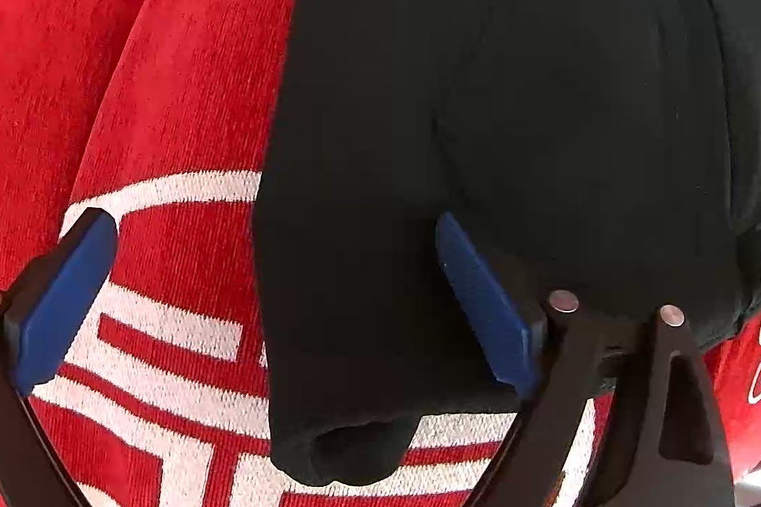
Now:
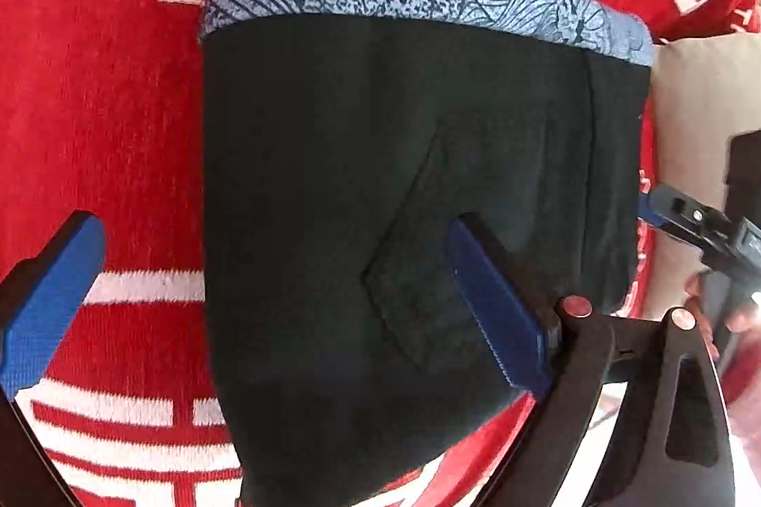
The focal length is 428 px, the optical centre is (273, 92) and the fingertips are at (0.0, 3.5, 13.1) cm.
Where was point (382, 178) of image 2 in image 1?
[442, 37]
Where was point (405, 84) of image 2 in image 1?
out of view
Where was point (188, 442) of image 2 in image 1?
[246, 390]
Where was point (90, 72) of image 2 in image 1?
[225, 13]
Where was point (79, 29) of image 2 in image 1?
out of view
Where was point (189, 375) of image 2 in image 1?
[260, 297]
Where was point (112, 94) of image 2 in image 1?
[242, 29]
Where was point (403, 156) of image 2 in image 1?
[463, 17]
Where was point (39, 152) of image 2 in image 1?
[172, 83]
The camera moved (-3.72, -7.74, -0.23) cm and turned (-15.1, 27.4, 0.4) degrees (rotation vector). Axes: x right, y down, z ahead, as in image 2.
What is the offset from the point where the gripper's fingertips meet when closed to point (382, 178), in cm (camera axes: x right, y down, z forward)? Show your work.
Same point in image 1: (442, 37)
Lens distortion: small
Corrected for the turn = (442, 37) rotated by (15.1, -27.4, -0.4) degrees = (231, -79)
Parallax in y = -79 - 178 = -257 px
Pixels from centre = -79 - 92 = -171 px
Depth = (focal length × move down - pixels from centre × move ahead) / parallax = (428 × (-7.74) - (-171) × (-0.23)) / (-257) = (-3312.72 - 39.33) / (-257) = -3352.05 / (-257) = 13.0 cm
Right of the camera = (x - centre x) × depth / focal length = (382 - 273) × 13.0 / 428 = 3.3 cm
Down from the camera = (y - centre y) × depth / focal length = (178 - 92) × 13.0 / 428 = 2.6 cm
From the fingertips = (right, down, depth) - fingertips = (3.3, 2.6, 13.0) - (0.0, 3.5, 13.1) = (3.3, -0.9, -0.1) cm
Between the fingers? maybe
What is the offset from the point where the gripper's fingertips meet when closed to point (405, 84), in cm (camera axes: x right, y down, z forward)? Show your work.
Same point in image 1: out of view, so can't triangulate
Depth by eye ≈ 12.5 cm
Right of the camera ≈ 4.0 cm
Down from the camera ≈ -0.3 cm
From the fingertips = (right, down, depth) - fingertips = (4.0, -0.3, 12.5) - (0.0, 3.5, 13.1) = (4.0, -3.8, -0.6) cm
Between the fingers? no
